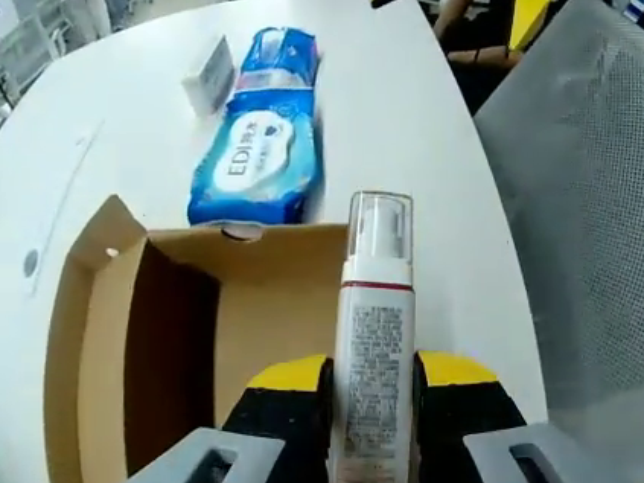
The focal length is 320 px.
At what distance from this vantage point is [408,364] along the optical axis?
10.1cm

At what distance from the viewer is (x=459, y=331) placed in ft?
0.788

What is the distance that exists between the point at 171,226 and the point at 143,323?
15.0 cm

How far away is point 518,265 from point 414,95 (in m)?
0.254

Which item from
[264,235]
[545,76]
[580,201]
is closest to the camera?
[264,235]

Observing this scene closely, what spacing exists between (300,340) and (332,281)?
0.055 m

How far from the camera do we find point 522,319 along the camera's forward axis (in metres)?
0.236

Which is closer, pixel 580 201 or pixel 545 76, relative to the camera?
pixel 580 201

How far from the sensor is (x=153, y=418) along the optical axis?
17.0cm

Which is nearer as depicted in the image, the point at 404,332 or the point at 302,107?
the point at 404,332

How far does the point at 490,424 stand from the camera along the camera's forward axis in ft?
0.198

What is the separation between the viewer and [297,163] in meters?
0.300

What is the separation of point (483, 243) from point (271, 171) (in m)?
0.209

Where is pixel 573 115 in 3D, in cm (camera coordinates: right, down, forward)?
(23.4, -11.7, 21.8)

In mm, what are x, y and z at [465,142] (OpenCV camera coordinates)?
(163, -114, 332)

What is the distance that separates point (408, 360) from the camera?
102 millimetres

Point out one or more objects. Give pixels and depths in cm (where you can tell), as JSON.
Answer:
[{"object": "small white printed carton", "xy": [209, 73], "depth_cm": 36.3}, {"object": "slim clear plastic pump bottle", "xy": [373, 340]}]

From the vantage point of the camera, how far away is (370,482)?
8.7 centimetres
